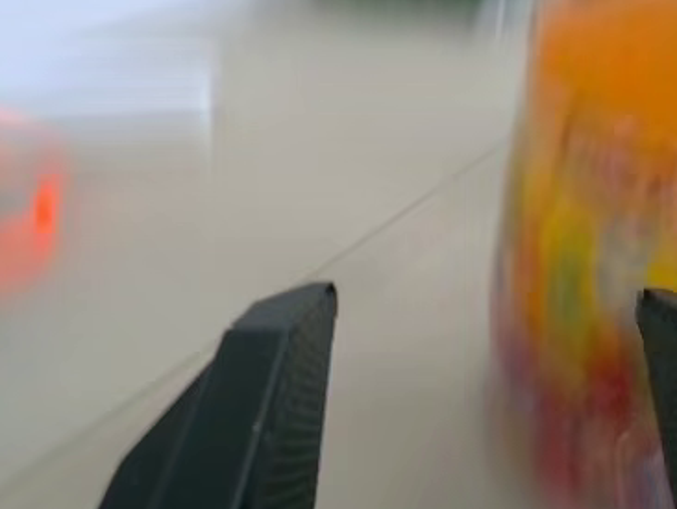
### How far from the camera would you say the point at (191, 404) is? Roughly is fine.
~7 cm.

### How far from the camera would you say the point at (158, 432) is? Roughly is fine.
~7 cm.

### How far from the camera would you say the point at (254, 345) is? Roughly is fine.
~8 cm.

### How far from the camera would you say the point at (332, 261) is? Roughly is fine.
~36 cm.

### What's the straight distance from the point at (332, 261) over to the point at (191, 404)? Roughly is fine.
~29 cm.

